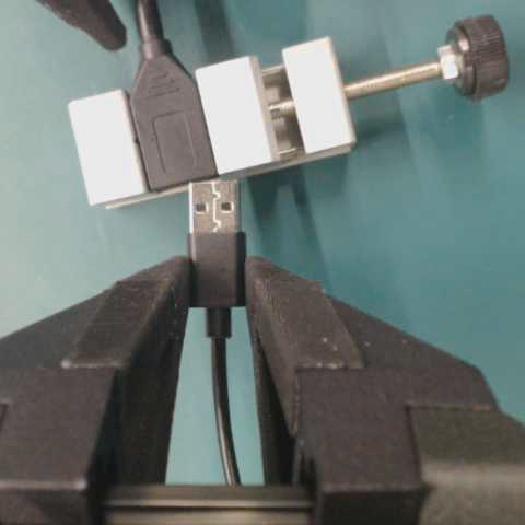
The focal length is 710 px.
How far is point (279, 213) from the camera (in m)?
0.175
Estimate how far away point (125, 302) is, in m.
0.112
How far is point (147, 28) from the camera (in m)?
0.156
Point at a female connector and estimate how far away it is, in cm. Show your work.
Position in the image: (171, 130)
Edge pixels: (129, 100), (196, 85)
Size in the image = sqrt((196 - 129)**2 + (100 - 85)**2) = 69 px
True size ~ 1.5 cm
Distance from the camera = focal length * true size / size in the image = 710 * 1.5 / 69 = 15.4 cm
